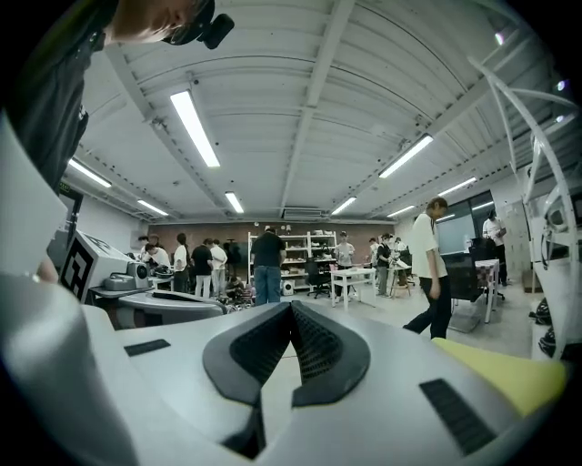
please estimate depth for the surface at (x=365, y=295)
Approx. 2.94 m.
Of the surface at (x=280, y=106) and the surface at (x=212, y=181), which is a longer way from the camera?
The surface at (x=212, y=181).
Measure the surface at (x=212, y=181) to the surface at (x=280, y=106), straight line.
Approx. 2.31 m.
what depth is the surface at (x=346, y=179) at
Approx. 3.05 m.
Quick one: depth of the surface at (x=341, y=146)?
Approx. 2.05 m.
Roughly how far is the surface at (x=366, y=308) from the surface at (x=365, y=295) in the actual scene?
Approx. 0.68 m.
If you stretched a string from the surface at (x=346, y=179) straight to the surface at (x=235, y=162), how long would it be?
Approx. 2.50 m.
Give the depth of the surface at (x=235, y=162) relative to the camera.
Approx. 2.27 m.
